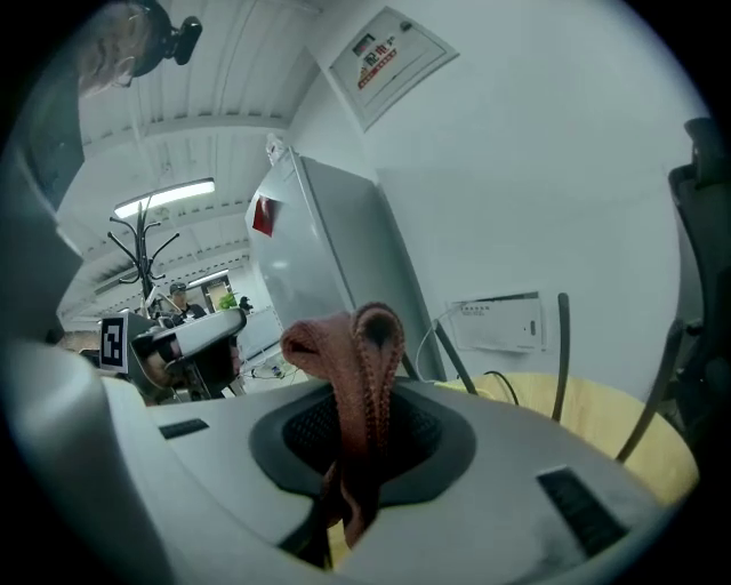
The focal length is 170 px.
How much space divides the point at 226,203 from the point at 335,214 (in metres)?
2.92

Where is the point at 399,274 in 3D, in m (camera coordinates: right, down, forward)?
(0.151, -0.072, 0.849)

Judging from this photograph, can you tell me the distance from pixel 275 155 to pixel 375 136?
39.7 cm

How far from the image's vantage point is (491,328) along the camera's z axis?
1.613ft

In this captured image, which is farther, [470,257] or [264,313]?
[264,313]

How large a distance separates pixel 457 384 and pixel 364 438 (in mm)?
337

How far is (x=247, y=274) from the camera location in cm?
447.2

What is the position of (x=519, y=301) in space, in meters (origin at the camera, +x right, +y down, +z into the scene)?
(0.439, 0.035, 0.408)

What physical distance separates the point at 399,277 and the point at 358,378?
78.7 cm

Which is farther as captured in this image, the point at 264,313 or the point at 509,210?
the point at 264,313

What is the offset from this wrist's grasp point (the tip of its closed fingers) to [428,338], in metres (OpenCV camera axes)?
(0.352, 0.235, 0.836)

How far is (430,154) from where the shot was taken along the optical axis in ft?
1.48

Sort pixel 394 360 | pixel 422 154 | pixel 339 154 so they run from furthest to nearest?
pixel 339 154 > pixel 422 154 > pixel 394 360

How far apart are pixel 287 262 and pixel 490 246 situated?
0.69 meters

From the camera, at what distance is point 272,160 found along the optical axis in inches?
20.97

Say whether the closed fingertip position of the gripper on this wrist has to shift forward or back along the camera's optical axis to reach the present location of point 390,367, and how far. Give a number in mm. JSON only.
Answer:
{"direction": "back", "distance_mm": 20}

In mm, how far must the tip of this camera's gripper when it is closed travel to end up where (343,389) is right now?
29

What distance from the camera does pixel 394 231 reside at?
88.7 cm

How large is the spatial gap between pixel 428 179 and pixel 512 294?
445mm

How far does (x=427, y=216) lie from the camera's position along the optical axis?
1.779 feet

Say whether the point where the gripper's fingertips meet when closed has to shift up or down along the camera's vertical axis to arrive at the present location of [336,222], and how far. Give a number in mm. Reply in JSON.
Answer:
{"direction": "up", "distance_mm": 282}

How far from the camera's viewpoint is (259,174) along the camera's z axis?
1.90 metres

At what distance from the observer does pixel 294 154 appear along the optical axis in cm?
46.0

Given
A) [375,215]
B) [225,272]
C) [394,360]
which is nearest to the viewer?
[394,360]

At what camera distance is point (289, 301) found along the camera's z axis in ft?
2.25

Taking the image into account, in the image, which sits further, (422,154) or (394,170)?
(394,170)

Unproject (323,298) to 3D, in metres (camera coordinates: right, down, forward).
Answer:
(-0.150, 0.032, 0.554)
